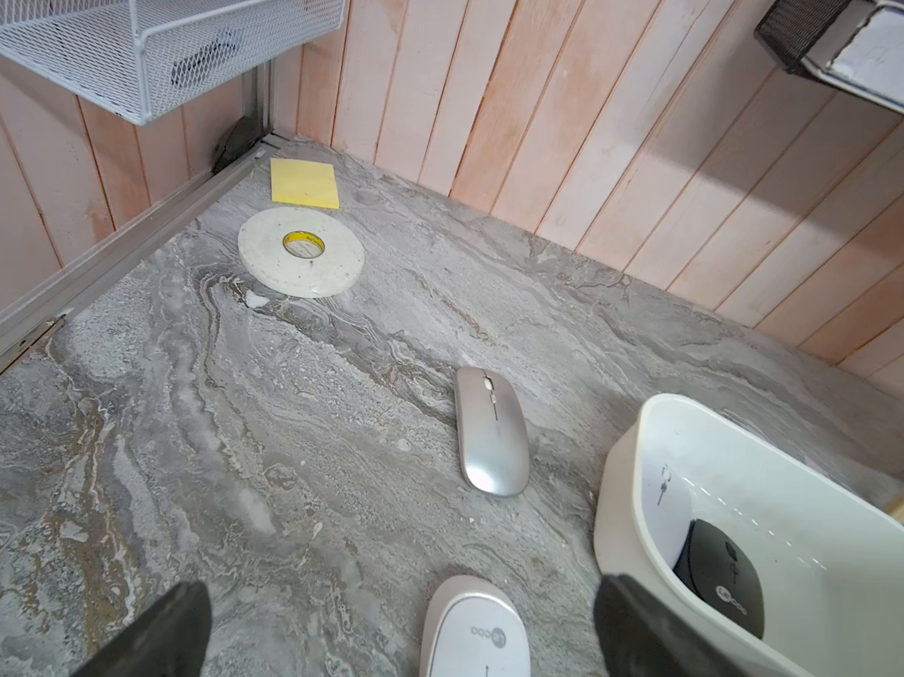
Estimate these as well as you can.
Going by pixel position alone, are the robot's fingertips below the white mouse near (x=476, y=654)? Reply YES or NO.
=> NO.
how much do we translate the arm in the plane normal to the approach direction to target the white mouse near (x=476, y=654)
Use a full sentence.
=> To point right at the white mouse near (x=476, y=654), I need to shift 3.8 cm to the right and 13.7 cm down.
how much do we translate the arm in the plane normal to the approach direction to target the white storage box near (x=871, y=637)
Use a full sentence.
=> To point right at the white storage box near (x=871, y=637), I need to shift 35.5 cm to the right and 22.7 cm down.
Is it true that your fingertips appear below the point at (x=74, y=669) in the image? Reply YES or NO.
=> NO.
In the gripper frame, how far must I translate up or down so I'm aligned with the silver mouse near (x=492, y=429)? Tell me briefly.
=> Go 9.6 cm down.
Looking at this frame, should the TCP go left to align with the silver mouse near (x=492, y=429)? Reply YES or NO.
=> NO
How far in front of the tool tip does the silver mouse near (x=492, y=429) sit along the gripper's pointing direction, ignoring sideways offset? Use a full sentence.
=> Projected onto the approach axis, the distance from the fingertips to the silver mouse near (x=492, y=429) comes to 19.3 cm.
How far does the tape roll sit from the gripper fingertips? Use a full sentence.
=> The separation between the fingertips and the tape roll measures 36.9 cm.
